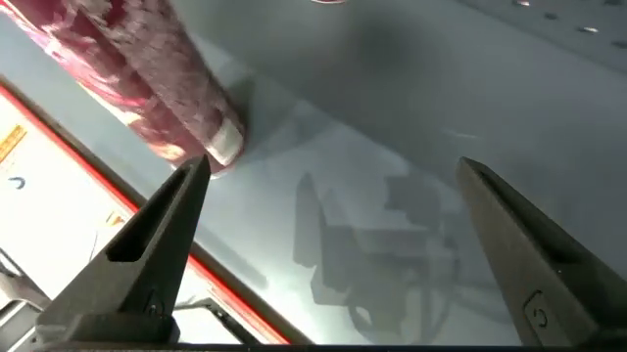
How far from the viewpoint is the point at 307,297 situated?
0.726 ft

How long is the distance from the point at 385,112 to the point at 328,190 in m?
0.08

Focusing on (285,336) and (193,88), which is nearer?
(193,88)

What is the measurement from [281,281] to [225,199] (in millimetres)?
77

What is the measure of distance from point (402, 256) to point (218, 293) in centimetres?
13.4

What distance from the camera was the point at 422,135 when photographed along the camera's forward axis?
9.94 inches

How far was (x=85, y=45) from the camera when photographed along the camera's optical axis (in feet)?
0.41

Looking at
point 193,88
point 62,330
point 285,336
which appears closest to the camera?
point 62,330

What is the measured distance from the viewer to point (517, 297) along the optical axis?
0.287ft

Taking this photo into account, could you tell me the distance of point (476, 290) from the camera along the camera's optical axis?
0.21 m

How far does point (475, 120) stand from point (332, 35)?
0.15 meters

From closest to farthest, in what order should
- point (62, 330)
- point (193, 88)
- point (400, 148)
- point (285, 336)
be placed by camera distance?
point (62, 330) → point (193, 88) → point (285, 336) → point (400, 148)

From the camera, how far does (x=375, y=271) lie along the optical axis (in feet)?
0.73

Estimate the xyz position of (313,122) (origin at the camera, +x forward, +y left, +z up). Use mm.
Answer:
(268, -1, 44)

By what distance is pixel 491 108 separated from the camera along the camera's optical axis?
0.25 metres

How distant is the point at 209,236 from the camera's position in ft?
0.80

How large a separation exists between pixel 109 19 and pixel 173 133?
0.07 m

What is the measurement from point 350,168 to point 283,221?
66 mm

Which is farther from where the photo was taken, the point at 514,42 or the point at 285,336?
the point at 514,42

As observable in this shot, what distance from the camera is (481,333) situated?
0.20 m

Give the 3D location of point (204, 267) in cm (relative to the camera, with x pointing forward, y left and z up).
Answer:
(23.8, 8.1, -6.9)

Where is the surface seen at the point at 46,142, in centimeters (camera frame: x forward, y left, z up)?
(29.0, 24.3, 3.0)

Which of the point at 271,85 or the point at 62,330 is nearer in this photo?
the point at 62,330
